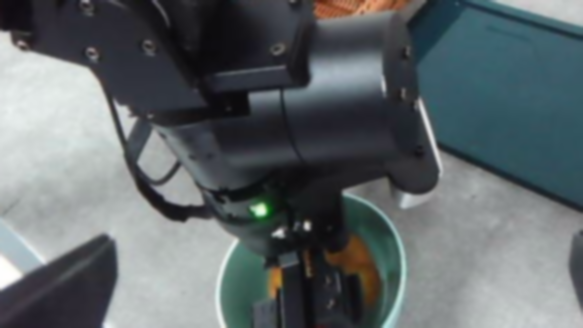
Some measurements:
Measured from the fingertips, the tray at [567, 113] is 39 cm away.
